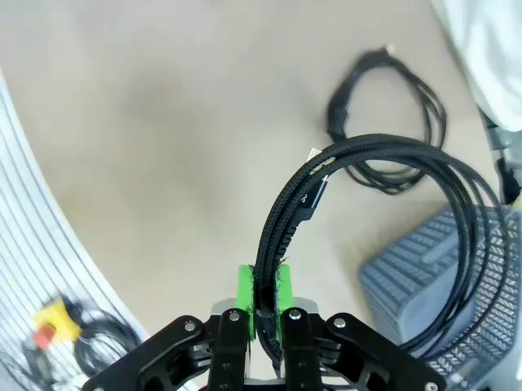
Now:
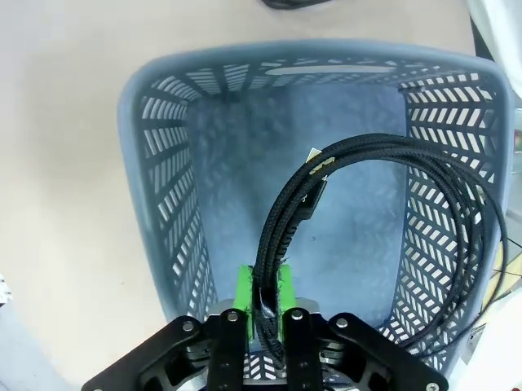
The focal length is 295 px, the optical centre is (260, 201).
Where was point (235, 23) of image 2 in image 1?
[370, 211]
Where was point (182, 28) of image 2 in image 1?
[342, 227]
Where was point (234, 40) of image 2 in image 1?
[373, 222]
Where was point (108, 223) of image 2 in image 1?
hidden
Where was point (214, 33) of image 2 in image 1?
[362, 223]
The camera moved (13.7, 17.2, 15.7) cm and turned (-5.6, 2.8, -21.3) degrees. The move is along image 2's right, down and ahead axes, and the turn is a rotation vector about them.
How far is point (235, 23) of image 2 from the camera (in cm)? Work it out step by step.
Same point in image 1: (370, 211)
Lens distortion: too large to triangulate
Estimated depth: about 21.2 cm
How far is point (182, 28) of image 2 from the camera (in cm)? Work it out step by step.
Same point in image 1: (342, 227)
Lens distortion: too large to triangulate
Estimated depth: about 20.8 cm
